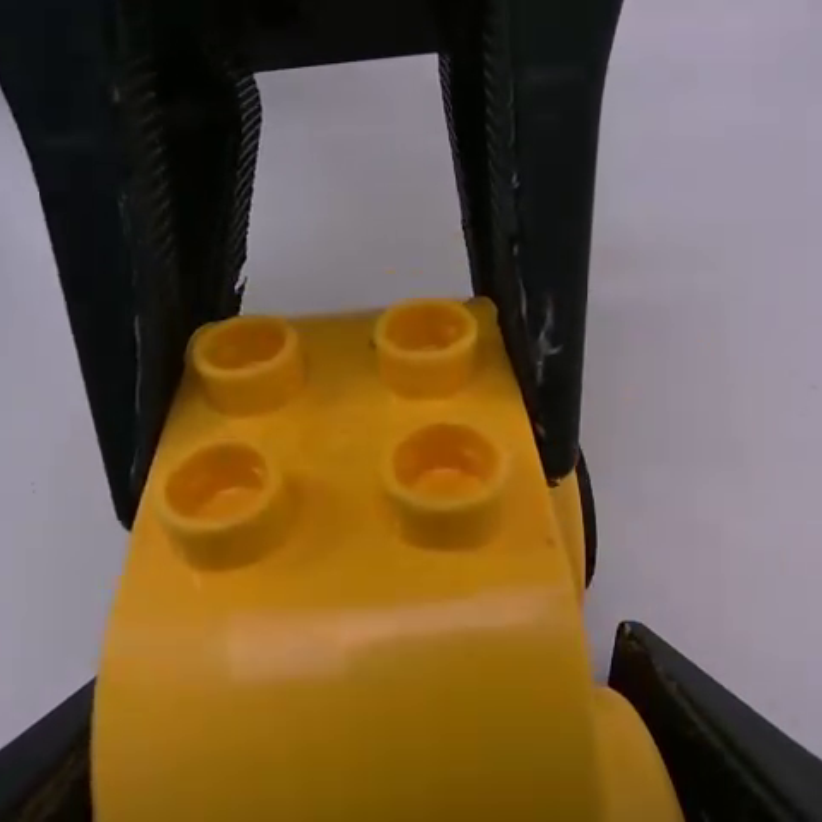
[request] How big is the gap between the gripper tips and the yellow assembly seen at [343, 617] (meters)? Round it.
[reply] 0.04
